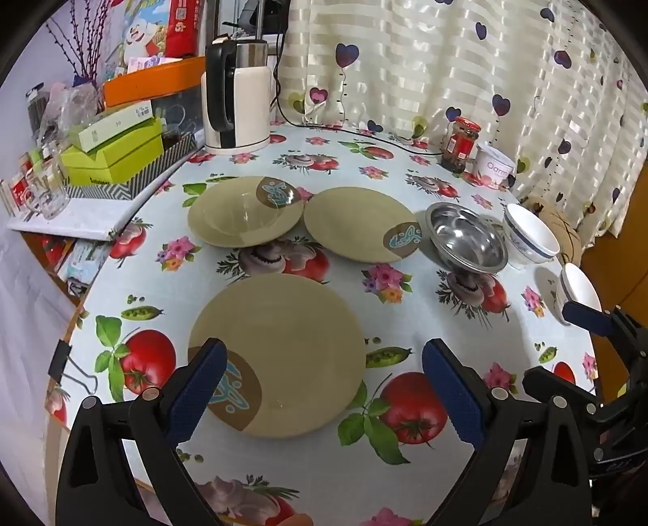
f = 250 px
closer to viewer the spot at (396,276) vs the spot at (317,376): the spot at (317,376)
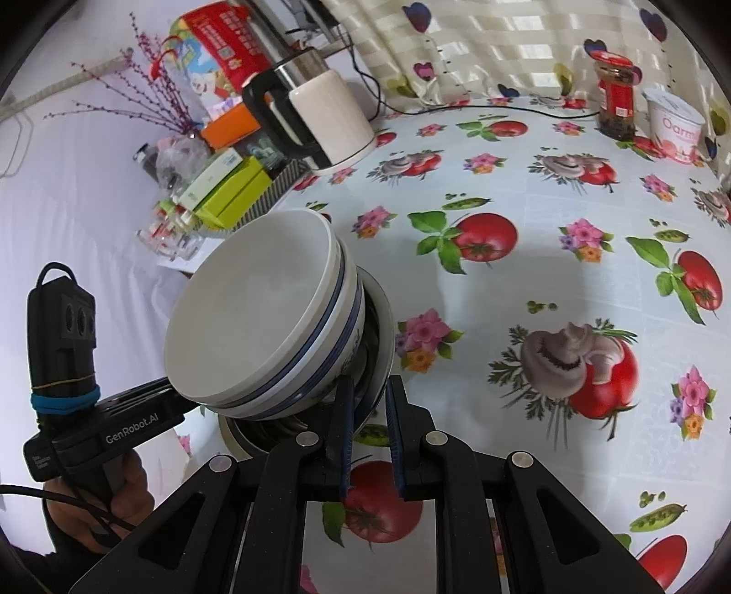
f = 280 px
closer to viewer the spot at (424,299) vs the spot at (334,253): the spot at (334,253)
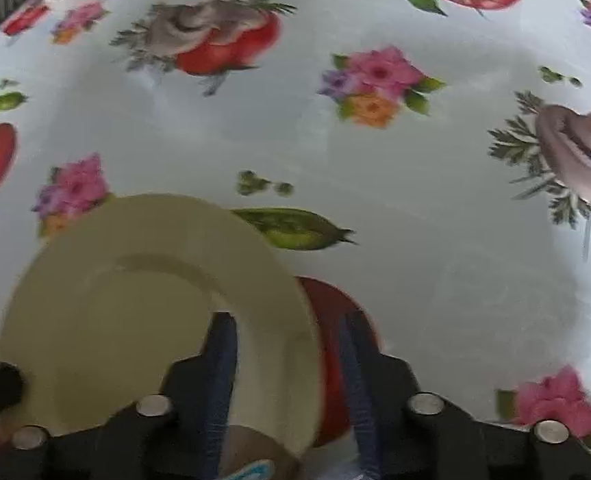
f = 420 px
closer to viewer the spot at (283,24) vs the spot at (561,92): the spot at (561,92)
